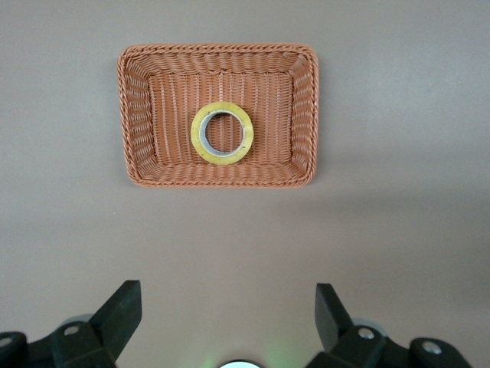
Now find how far the tape near 222,133 is from the basket near 138,115. (in cm) Reply in plain English.
=> Roughly 15.9cm.
The basket near 138,115 — how wide is it in reality in cm? Reply in plain English.
=> Somewhere near 24.3cm.
The basket near 138,115 length in cm? Reply in plain English.
=> It's about 34.5cm long.
In this picture, how far from the camera is the tape near 222,133 in cm? Reply in plain English.
=> Close to 58.2cm.
